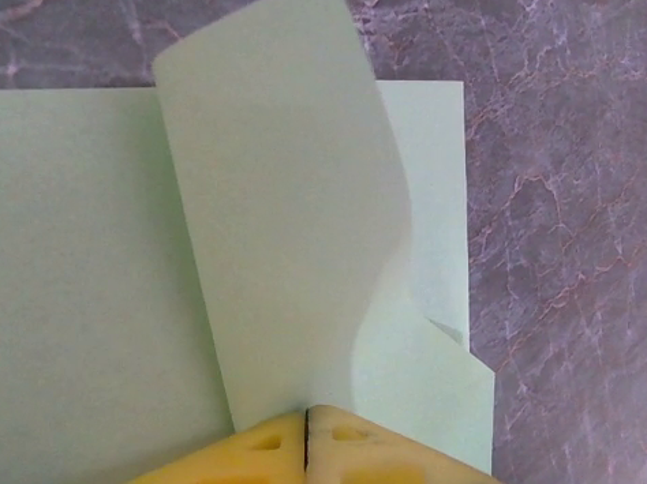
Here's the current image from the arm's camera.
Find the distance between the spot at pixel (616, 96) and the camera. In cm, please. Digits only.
16.1
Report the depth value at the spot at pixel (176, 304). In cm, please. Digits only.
7.7
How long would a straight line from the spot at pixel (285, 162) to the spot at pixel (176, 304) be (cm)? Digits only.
2.7
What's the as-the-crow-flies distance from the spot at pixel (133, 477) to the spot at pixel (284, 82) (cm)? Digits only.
6.3
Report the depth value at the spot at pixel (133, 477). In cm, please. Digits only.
7.6
